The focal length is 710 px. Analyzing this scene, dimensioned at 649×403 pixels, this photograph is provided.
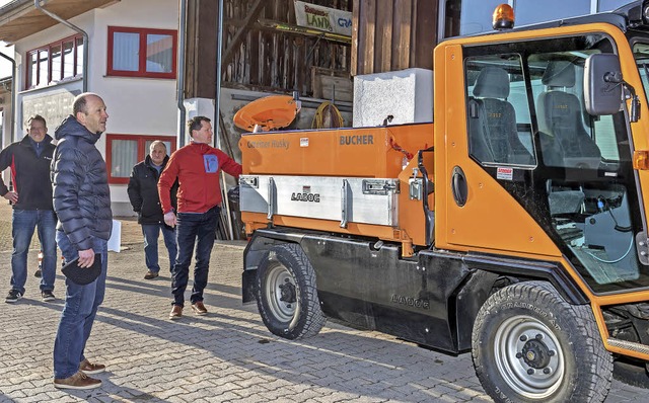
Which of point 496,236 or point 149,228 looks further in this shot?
point 149,228

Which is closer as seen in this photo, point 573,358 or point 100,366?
point 573,358

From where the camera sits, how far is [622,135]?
12.5 ft

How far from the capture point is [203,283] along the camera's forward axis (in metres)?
7.06

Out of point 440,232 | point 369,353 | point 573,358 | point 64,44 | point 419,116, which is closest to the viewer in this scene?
point 573,358

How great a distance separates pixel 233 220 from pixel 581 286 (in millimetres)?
10578

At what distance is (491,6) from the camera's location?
8.69 metres

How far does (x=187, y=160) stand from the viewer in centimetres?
688

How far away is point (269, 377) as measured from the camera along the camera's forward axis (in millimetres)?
5043

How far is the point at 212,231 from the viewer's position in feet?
22.8

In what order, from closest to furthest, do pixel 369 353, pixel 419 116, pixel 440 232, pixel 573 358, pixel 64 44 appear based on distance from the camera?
pixel 573 358 → pixel 440 232 → pixel 369 353 → pixel 419 116 → pixel 64 44

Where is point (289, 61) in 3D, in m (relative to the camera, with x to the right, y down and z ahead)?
(-0.85, -3.40, 17.23)

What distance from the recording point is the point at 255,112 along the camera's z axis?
682 centimetres

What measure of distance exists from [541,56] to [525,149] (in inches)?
21.5

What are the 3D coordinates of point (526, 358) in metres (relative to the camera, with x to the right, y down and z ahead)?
(1.19, 0.93, 4.20)

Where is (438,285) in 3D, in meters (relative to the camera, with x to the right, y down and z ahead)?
(0.76, 0.55, 4.72)

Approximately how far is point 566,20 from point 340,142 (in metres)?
2.01

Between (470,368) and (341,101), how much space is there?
13.0 m

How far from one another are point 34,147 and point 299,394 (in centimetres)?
471

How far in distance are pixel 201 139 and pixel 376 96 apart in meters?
3.06

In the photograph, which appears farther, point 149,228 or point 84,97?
point 149,228

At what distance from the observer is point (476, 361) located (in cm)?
442

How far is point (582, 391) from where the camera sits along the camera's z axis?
3867 millimetres
